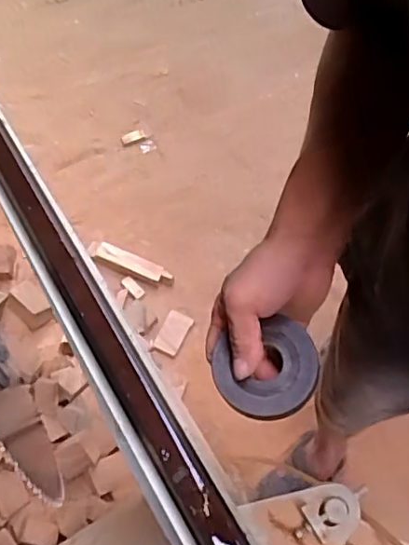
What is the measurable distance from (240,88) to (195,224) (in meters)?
0.439

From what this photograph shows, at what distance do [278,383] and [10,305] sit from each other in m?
0.986

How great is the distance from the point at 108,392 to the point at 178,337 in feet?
2.393

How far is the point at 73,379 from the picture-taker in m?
1.188

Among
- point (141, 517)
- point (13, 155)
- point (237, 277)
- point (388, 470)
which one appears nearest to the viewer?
point (237, 277)

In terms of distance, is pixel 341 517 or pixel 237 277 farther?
pixel 341 517

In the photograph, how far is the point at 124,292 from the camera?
1.411 m

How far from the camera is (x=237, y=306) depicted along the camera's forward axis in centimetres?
45.6

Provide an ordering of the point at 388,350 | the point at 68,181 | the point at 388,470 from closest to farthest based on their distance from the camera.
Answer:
1. the point at 388,350
2. the point at 388,470
3. the point at 68,181

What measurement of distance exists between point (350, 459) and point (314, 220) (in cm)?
103.6

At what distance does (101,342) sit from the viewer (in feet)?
2.111

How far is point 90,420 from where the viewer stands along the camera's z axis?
3.919 ft

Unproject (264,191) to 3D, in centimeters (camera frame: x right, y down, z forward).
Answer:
(15.9, -22.2, 155.8)

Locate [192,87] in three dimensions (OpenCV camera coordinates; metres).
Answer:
(-0.034, -0.512, 1.557)

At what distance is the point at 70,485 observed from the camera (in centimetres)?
115.2

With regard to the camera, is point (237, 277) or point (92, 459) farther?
point (92, 459)

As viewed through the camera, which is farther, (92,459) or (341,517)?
(92,459)

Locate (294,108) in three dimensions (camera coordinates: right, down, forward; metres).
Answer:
(0.259, -0.474, 1.647)

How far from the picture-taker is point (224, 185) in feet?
5.146

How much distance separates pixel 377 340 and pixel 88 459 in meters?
0.718

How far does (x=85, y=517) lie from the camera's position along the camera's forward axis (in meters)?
1.145

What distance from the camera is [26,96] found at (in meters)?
1.549

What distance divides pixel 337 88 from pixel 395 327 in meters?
0.289
